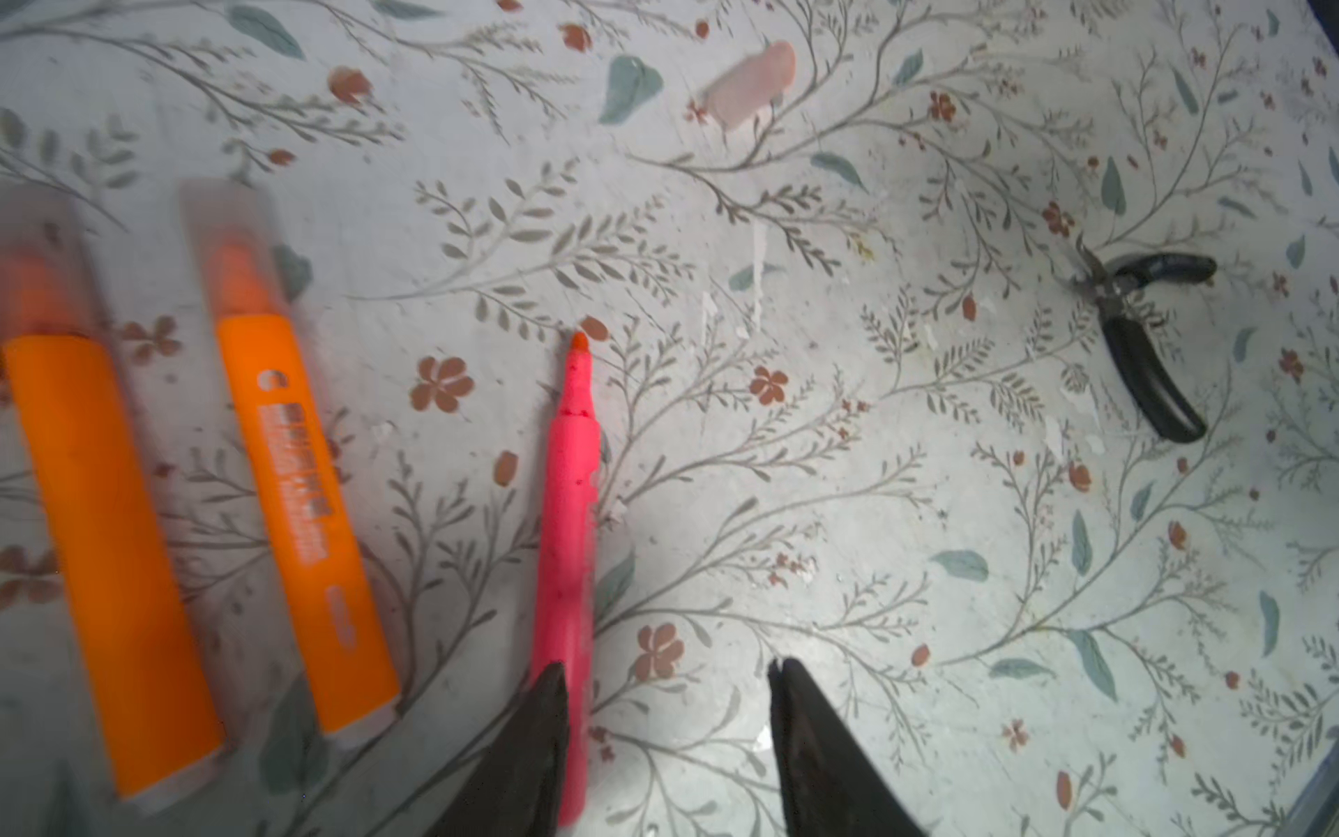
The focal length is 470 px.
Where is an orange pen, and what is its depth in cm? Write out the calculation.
Pixel: (332, 608)
Edge pixels: (217, 180), (368, 738)
Size in pixels = sqrt((368 - 217)^2 + (738 - 180)^2) = 578 px
Real size ≈ 14.3 cm
Distance from the camera = focal length * real size / size in pixels = 470 * 14.3 / 578 = 11.6 cm
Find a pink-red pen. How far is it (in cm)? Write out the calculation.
Pixel: (565, 632)
Edge pixels: (538, 577), (591, 579)
Size in pixels = sqrt((591 - 538)^2 + (579 - 577)^2) = 53 px
Real size ≈ 1.4 cm
Distance from the camera = focal length * real size / size in pixels = 470 * 1.4 / 53 = 12.4 cm
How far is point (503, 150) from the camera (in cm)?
15.4
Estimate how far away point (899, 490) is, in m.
0.170
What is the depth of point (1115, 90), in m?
0.258
